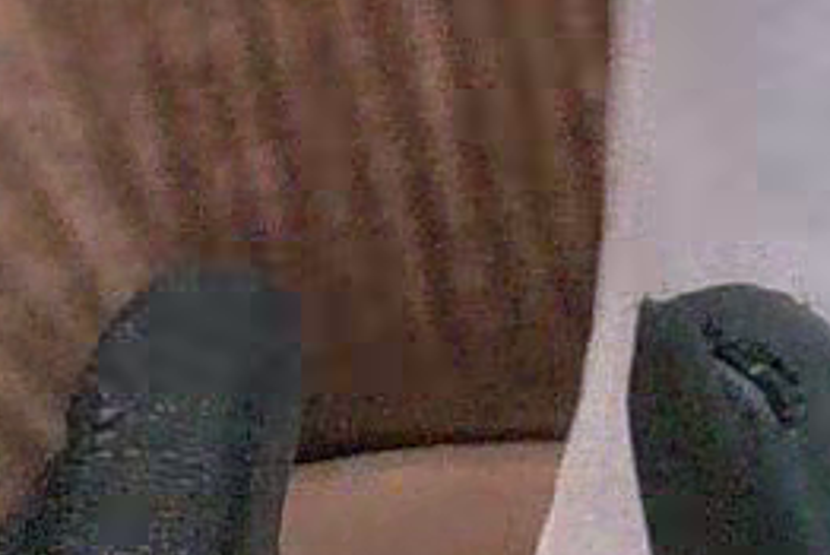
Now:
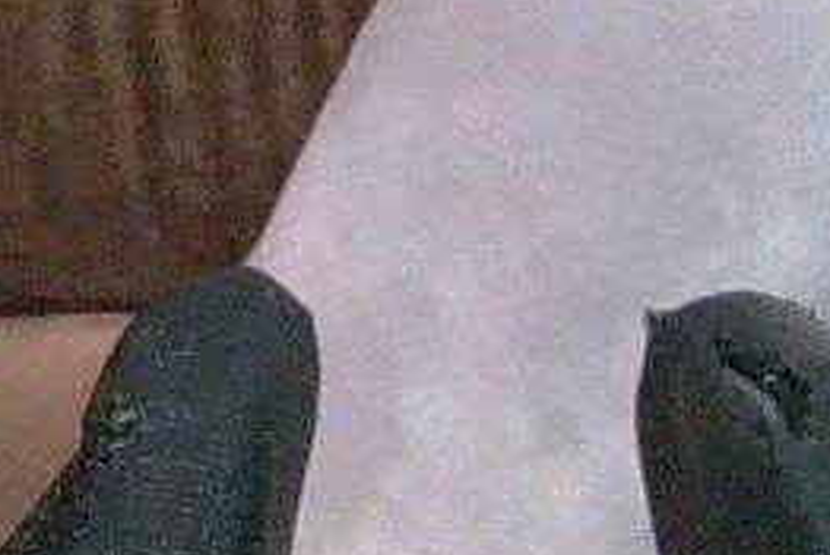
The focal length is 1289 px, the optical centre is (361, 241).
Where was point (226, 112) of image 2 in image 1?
[505, 238]
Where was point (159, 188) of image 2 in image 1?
[449, 319]
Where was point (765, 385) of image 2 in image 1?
on the gripper
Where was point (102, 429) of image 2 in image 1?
on the gripper
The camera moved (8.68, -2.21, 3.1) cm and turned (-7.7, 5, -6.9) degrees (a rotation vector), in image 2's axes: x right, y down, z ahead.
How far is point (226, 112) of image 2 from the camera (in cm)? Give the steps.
Same point in image 1: (505, 238)
Lens distortion: small
With the camera's turn undone = (505, 238) rotated by (7.7, -5, 6.9) degrees = (403, 75)
Parallax in x = 403 − 226 = 177 px
Pixels from centre = 403 − 361 = 42 px
Depth = (focal length × move right − pixels from centre × move ahead) / parallax = (1289 × 8.68 − 42 × 3.1) / 177 = (11188.52 − 130.2) / 177 = 11058.32 / 177 = 62.5 cm
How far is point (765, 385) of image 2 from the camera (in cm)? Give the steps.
Same point in image 1: it moves with the camera, so can't triangulate
Depth by eye ≈ 8.0 cm
